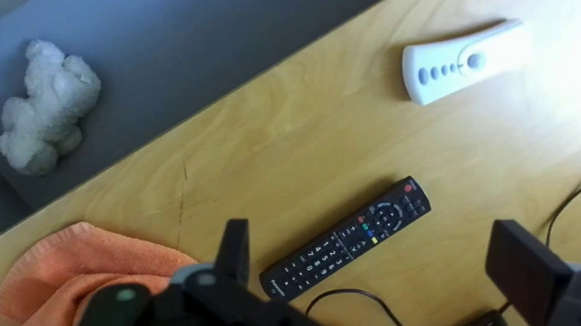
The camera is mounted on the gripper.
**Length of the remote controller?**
21.1 centimetres

